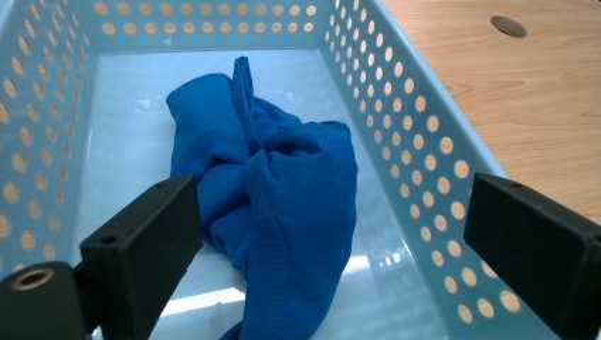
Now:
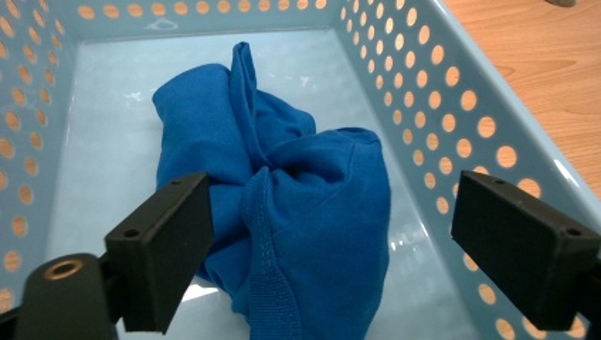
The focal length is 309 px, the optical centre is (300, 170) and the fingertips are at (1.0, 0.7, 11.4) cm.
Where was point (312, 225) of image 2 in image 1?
[297, 182]
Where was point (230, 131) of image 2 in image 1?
[233, 123]
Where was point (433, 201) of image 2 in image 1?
[397, 188]
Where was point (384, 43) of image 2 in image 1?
[360, 60]
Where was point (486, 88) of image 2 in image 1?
[432, 94]
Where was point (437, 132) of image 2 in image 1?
[399, 130]
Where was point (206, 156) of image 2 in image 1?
[215, 141]
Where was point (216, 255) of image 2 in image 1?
[220, 220]
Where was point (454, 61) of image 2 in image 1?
[409, 74]
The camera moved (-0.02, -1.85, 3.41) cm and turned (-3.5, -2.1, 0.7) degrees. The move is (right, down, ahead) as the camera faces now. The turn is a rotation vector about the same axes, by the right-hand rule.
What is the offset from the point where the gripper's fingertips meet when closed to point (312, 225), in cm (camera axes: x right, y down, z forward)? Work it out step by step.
Match in image 1: (297, 182)
Lens distortion: small
Corrected for the turn = (297, 182) rotated by (3.5, 2.1, -0.7) degrees = (308, 163)
Shift in y = 163 - 225 = -62 px
Pixels from centre = 163 - 170 = -7 px
Depth = (focal length · move down - pixels from centre · move ahead) / shift = (309 · (-1.85) - (-7) · 3.41) / (-62) = (-571.65 - (-23.87)) / (-62) = -547.78 / (-62) = 8.8 cm
Right of the camera = (x - centre x) · depth / focal length = (312 - 300) · 8.8 / 309 = 0.3 cm
Down from the camera = (y - centre y) · depth / focal length = (225 - 170) · 8.8 / 309 = 1.6 cm
Offset = (right, down, depth) - fingertips = (0.3, 1.6, 8.8) - (1.0, 0.7, 11.4) = (-0.7, 0.9, -2.6) cm
Between the fingers? maybe
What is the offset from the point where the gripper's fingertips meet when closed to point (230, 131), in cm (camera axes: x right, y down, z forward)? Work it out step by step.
Match in image 1: (233, 123)
Lens distortion: small
Corrected for the turn = (233, 123) rotated by (3.5, 2.1, -0.7) degrees = (243, 105)
Shift in y = 105 - 131 = -26 px
Pixels from centre = 105 - 170 = -65 px
Depth = (focal length · move down - pixels from centre · move ahead) / shift = (309 · (-1.85) - (-65) · 3.41) / (-26) = (-571.65 - (-221.65)) / (-26) = -350 / (-26) = 13.5 cm
Right of the camera = (x - centre x) · depth / focal length = (230 - 300) · 13.5 / 309 = -3.1 cm
Down from the camera = (y - centre y) · depth / focal length = (131 - 170) · 13.5 / 309 = -1.7 cm
Offset = (right, down, depth) - fingertips = (-3.1, -1.7, 13.5) - (1.0, 0.7, 11.4) = (-4.1, -2.4, 2.1) cm
Between the fingers? no
